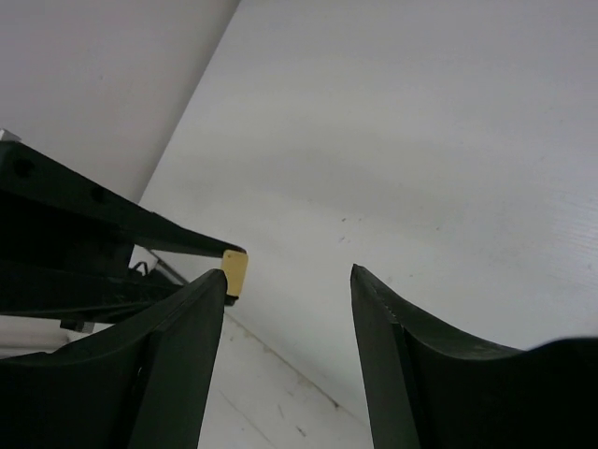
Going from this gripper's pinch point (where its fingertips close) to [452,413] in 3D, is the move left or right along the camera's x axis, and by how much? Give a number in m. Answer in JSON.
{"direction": "right", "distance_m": 0.029}

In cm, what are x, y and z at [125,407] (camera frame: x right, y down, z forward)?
(-3.1, 3.2, 6.5)

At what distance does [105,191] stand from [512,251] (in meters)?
0.375

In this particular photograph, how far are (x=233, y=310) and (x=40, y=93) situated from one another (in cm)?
54.0

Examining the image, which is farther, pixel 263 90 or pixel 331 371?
pixel 263 90

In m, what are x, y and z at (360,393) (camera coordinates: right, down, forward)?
(0.069, 0.193, 0.428)

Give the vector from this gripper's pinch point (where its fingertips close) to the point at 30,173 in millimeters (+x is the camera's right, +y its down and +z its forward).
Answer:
(-112, -42, 9)

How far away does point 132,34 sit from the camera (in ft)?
2.453

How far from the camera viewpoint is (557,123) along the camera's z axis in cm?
38.9

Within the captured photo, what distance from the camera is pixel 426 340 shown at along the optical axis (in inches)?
2.98

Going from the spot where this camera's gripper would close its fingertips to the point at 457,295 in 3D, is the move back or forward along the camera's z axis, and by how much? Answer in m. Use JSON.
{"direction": "forward", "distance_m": 0.249}

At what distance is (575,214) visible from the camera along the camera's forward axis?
0.357 metres

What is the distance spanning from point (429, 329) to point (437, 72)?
49.2 cm

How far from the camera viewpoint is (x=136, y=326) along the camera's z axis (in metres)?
0.087

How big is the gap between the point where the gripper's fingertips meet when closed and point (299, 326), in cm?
37.0

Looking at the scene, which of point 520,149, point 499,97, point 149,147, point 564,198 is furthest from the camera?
point 149,147

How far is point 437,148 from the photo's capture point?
0.460 metres

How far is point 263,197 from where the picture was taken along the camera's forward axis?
61.0 cm

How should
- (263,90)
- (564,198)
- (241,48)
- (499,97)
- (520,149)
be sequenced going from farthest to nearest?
(241,48) > (263,90) > (499,97) > (520,149) > (564,198)

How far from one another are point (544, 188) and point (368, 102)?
0.874ft

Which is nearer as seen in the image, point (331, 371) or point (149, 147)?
point (331, 371)

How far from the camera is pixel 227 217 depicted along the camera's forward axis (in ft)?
2.129

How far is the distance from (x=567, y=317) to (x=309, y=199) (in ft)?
1.121

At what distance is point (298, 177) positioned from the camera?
0.580 m

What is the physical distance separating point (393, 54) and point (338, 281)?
34.1 cm

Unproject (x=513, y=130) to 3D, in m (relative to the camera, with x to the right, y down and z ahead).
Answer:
(0.240, -0.109, 0.413)
